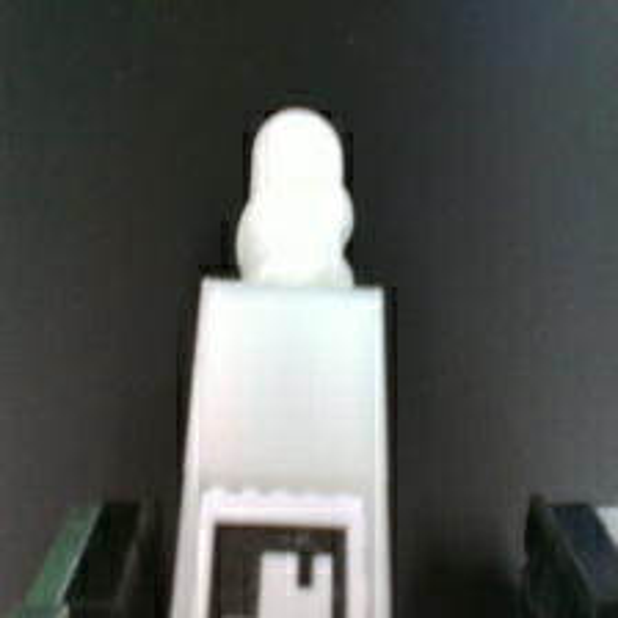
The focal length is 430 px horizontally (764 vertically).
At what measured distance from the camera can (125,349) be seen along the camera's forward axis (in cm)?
10.3

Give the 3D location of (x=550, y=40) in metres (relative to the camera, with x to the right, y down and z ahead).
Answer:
(0.072, -0.045, 0.133)

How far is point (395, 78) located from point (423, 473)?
0.07 m

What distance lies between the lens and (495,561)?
0.09 metres

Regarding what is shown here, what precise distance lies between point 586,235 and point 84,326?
12.8cm

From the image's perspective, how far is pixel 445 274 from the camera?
0.11 meters

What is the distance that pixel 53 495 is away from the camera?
93 millimetres

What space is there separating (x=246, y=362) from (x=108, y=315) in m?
0.05

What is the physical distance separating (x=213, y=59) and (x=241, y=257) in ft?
0.17

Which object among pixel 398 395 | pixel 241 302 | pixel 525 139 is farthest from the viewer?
pixel 525 139

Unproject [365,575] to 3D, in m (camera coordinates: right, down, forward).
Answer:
(0.007, 0.022, 0.063)

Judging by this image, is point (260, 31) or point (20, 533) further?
point (260, 31)

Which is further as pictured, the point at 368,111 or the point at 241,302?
the point at 368,111

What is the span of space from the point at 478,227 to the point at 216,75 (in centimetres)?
7.7

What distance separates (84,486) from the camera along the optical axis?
94mm

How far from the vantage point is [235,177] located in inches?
4.59

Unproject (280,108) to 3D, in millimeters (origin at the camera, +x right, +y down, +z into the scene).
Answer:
(-9, -31, 123)

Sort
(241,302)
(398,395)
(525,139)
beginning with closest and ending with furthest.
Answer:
(241,302) < (398,395) < (525,139)

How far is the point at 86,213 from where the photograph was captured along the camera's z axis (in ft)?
0.37

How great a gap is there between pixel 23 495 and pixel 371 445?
0.08 metres

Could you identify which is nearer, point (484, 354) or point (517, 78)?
point (484, 354)

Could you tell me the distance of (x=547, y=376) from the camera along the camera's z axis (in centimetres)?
10.5

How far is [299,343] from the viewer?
0.07 metres
